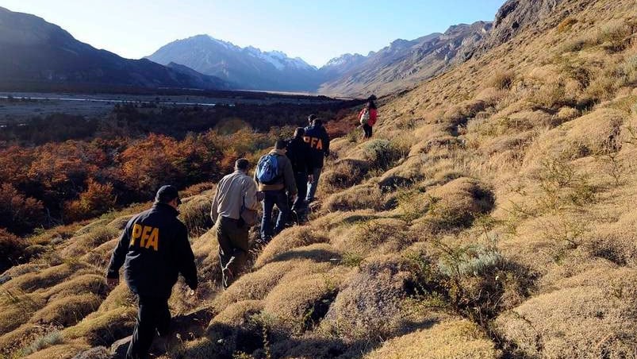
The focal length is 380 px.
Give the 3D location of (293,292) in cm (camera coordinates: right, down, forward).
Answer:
(-28, 126, 429)

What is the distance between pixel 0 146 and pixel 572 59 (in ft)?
84.3

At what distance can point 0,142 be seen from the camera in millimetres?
20594

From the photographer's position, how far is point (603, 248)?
3369 millimetres

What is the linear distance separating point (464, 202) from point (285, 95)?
7109 centimetres

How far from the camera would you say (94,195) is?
567 inches

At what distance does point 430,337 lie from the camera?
3.04 m

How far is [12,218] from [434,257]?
47.2 ft

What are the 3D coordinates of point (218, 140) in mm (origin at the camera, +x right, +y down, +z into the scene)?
(-5694, -2237, 21859)

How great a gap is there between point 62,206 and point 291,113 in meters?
23.7

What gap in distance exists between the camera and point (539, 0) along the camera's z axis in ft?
129

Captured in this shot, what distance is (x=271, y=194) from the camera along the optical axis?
6496 mm

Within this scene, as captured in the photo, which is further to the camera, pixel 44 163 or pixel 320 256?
pixel 44 163

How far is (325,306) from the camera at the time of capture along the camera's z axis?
4.04 metres

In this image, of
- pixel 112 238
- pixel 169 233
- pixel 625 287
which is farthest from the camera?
pixel 112 238

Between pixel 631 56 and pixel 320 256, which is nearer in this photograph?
pixel 320 256

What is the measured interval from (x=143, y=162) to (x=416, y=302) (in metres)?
16.0

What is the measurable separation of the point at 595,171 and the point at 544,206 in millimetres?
1074

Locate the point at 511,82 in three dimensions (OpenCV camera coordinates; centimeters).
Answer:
(669, -337, 1332)

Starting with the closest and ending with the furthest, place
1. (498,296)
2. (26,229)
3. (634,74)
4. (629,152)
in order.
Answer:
(498,296), (629,152), (634,74), (26,229)

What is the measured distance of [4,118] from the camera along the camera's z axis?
1120 inches

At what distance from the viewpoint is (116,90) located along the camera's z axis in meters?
59.0
